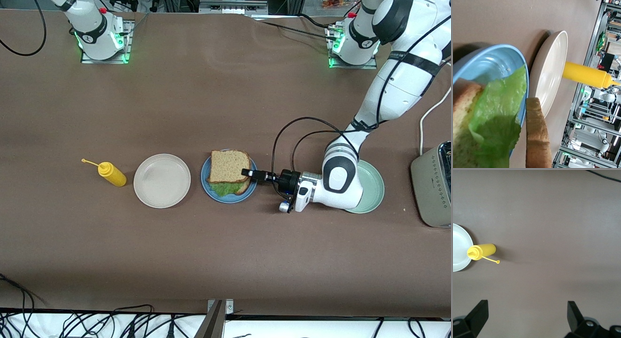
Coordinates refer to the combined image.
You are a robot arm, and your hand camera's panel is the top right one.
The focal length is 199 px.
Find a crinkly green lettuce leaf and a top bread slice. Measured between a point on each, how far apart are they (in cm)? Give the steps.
Crinkly green lettuce leaf: at (496, 129), depth: about 18.6 cm
Top bread slice: at (537, 144), depth: about 14.0 cm
Difference across the image: about 4.3 cm
Depth difference = 18.6 - 14.0 = 4.6 cm
Straight-line distance = sqrt(difference across the image^2 + depth difference^2) = sqrt(4.3^2 + 4.6^2) = 6.3 cm
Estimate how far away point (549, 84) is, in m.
0.499
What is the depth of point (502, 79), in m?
0.198
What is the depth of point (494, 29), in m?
0.211
